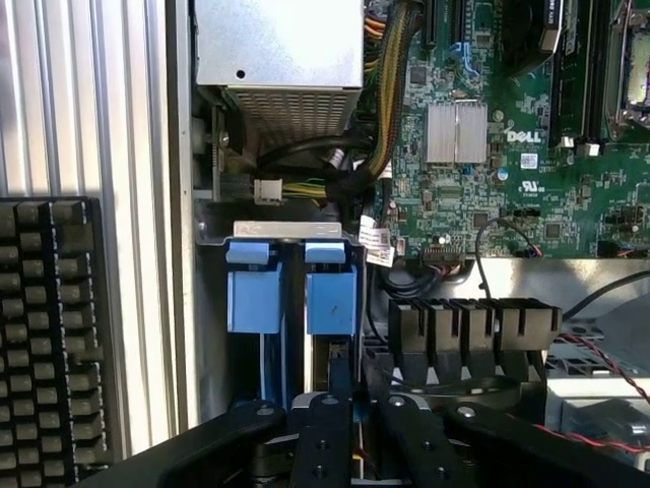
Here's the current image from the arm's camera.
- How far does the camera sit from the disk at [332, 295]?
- 168 mm.
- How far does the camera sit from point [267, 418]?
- 99 mm.
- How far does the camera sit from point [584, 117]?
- 270 mm.
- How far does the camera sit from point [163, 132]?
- 315 mm.
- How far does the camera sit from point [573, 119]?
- 278 mm.
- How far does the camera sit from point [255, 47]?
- 148 mm.
